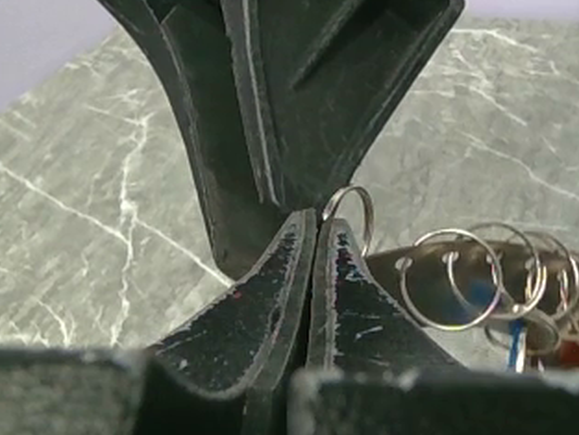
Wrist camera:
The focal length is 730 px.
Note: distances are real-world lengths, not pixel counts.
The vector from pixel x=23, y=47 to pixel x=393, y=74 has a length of 74 cm.
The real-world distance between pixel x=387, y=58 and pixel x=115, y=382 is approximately 16 cm.
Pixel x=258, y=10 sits 18 cm from the camera.
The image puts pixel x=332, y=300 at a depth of 10 cm.
